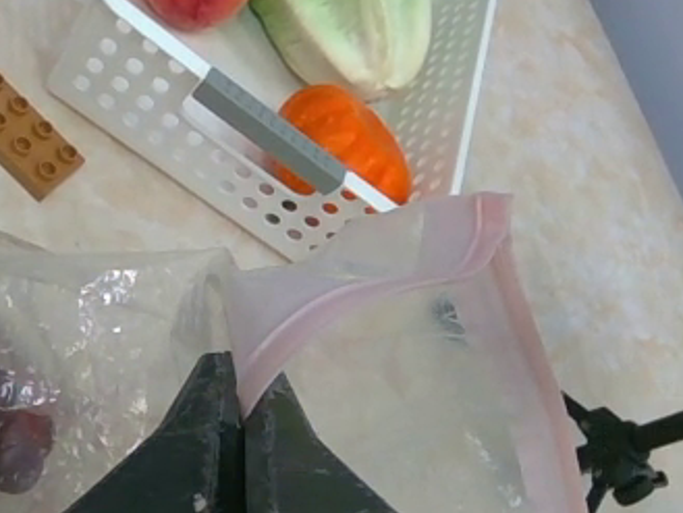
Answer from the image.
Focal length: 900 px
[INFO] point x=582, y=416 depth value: 51.0 cm
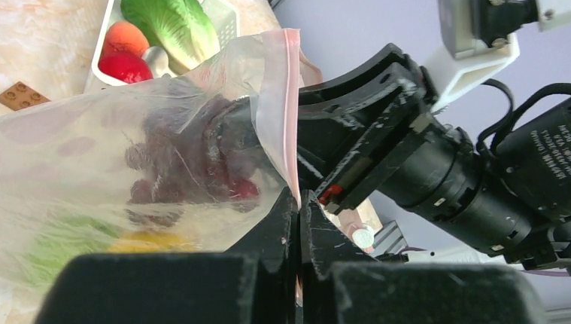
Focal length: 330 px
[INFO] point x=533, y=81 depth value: 60.4 cm
